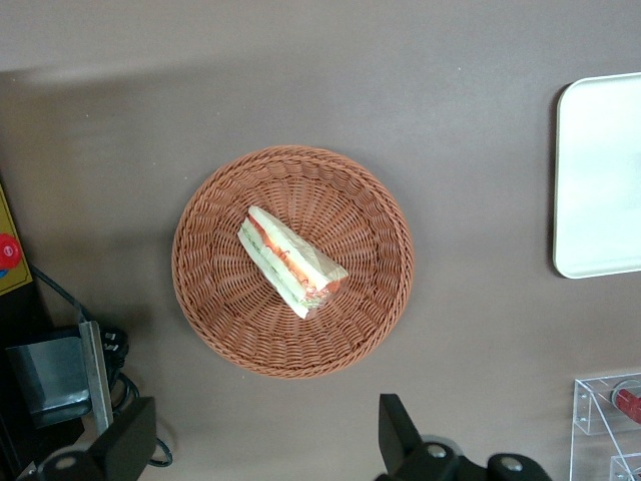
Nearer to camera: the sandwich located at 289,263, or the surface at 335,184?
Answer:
sandwich located at 289,263
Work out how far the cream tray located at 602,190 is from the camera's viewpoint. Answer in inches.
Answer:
20.7
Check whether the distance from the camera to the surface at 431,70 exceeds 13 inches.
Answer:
yes
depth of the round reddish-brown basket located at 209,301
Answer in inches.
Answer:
19.7
